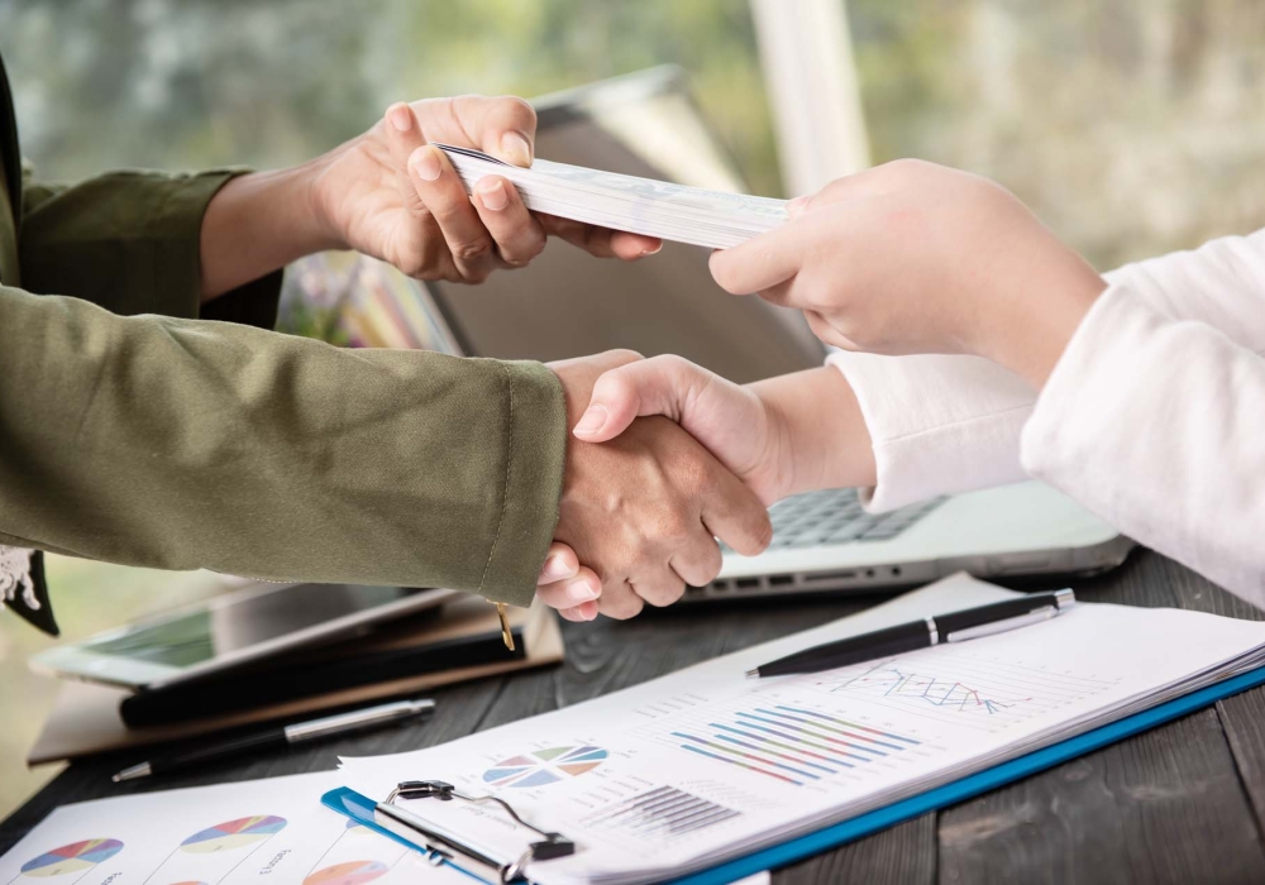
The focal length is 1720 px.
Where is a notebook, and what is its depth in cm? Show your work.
Position in the image: (106, 727)
Opposite edges: (30, 750), (558, 636)
Span in pixels = √((558 − 30)² + (750 − 636)²) = 540 px
True span ≈ 24.7 cm
Depth = focal length × true span / span in pixels = 1720 × 24.7 / 540 = 78.7 cm
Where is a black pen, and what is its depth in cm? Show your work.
Position in the image: (924, 634)
Opposite edges: (746, 674), (1075, 598)
Span in pixels = √((1075 − 746)² + (674 − 598)²) = 338 px
True span ≈ 13.8 cm
Depth = focal length × true span / span in pixels = 1720 × 13.8 / 338 = 70.2 cm
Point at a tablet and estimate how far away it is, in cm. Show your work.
Position in the image: (232, 630)
Opposite edges: (34, 668), (452, 592)
Span in pixels = √((452 − 34)² + (668 − 592)²) = 425 px
True span ≈ 20.3 cm
Depth = focal length × true span / span in pixels = 1720 × 20.3 / 425 = 82.2 cm
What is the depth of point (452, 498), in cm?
66.0
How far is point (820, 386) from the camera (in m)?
0.78
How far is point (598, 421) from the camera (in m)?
0.69
